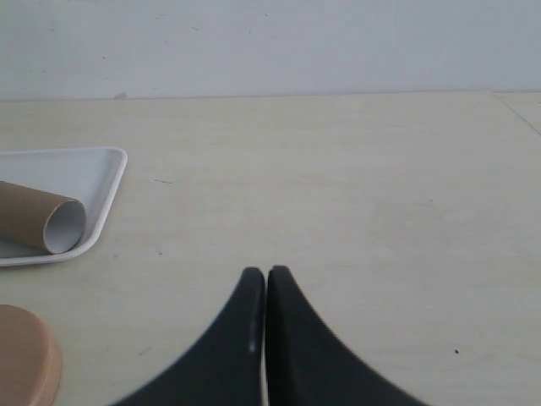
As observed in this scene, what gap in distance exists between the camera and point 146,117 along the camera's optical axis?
61.5 cm

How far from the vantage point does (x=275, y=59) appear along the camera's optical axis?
634 mm

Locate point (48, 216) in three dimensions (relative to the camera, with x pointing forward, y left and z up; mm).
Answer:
(356, 187, -26)

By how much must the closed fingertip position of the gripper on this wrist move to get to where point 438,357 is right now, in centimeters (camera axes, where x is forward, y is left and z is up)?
(17.0, -11.7, -8.6)

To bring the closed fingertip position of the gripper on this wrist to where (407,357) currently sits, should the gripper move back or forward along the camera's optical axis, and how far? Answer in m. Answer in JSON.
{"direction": "forward", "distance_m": 0.171}

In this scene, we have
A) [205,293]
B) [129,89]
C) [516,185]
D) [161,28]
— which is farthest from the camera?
[129,89]

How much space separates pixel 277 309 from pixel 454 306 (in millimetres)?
280

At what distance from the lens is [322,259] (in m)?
0.370

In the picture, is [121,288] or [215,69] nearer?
[121,288]

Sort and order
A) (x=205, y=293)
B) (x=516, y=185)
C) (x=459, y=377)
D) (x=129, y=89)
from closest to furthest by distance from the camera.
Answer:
(x=459, y=377) < (x=205, y=293) < (x=516, y=185) < (x=129, y=89)

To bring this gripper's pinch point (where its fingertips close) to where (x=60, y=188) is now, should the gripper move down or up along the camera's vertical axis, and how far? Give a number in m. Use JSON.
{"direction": "up", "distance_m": 0.029}

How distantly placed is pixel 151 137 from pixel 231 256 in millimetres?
261

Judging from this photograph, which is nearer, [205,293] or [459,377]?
[459,377]

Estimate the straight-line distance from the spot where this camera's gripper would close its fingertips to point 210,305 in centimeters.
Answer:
22.5

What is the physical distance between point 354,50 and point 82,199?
1.417 feet

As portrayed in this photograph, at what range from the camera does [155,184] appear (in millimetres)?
472

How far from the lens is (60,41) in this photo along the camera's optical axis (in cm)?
61.4

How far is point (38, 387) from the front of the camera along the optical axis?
0.871 ft

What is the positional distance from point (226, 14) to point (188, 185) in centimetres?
27.5

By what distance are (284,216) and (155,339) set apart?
17.0 cm

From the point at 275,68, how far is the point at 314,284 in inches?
15.63

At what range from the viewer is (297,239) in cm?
39.1

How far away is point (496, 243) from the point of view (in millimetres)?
382

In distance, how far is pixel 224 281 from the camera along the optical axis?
13.83 inches

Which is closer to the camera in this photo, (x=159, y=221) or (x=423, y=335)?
(x=423, y=335)

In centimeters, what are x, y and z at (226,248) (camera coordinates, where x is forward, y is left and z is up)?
(38.4, 3.9, -5.7)

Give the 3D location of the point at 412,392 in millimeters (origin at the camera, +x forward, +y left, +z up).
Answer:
(271, -93, -133)
